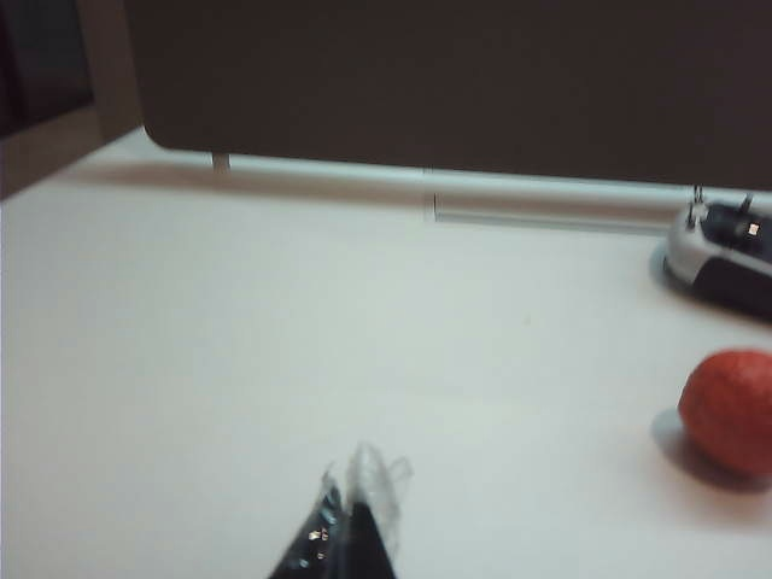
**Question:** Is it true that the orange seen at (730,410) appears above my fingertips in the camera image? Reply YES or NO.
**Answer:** YES

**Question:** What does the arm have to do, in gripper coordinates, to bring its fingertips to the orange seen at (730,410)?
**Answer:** right by 0.199 meters, down by 0.134 meters, forward by 0.181 meters

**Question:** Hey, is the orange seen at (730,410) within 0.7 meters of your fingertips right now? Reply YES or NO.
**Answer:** YES

